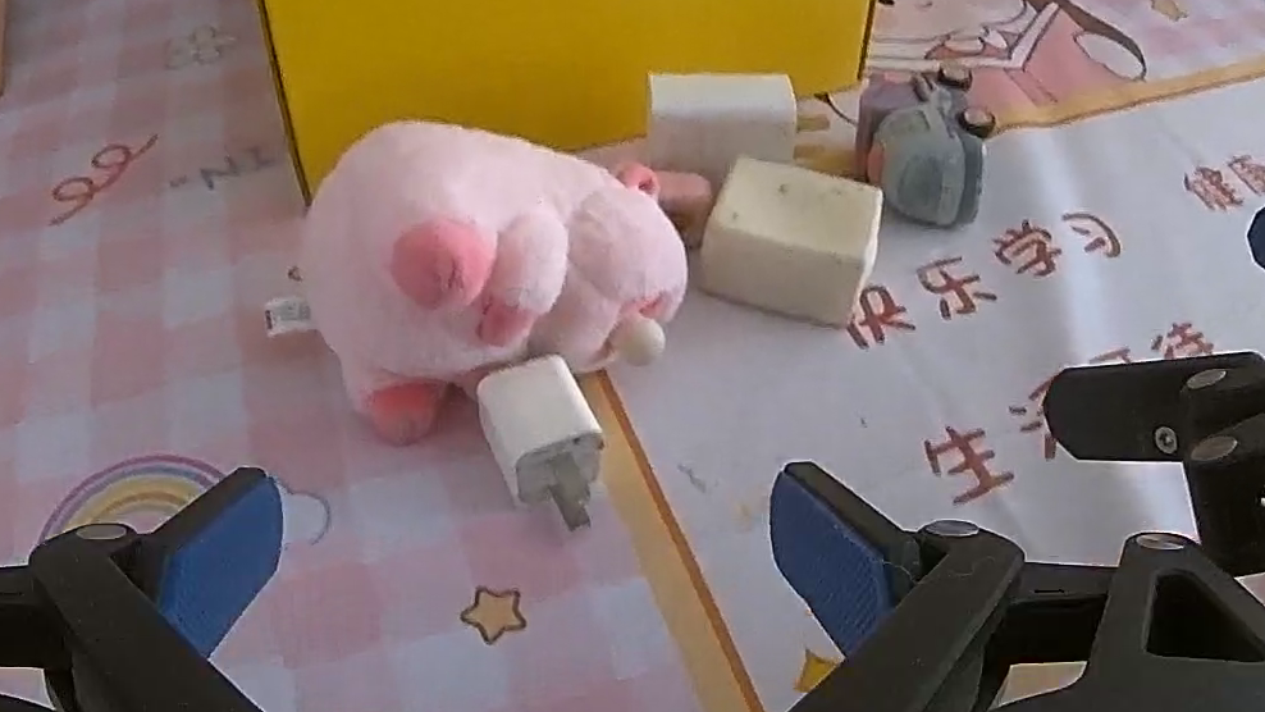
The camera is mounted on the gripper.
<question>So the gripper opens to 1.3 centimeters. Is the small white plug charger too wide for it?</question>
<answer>Yep.</answer>
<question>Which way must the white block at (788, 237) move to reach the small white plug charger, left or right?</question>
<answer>left</answer>
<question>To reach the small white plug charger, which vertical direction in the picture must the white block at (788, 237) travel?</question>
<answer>down</answer>
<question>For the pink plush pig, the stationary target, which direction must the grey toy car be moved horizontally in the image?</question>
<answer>left</answer>
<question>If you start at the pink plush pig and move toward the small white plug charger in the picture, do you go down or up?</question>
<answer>down</answer>
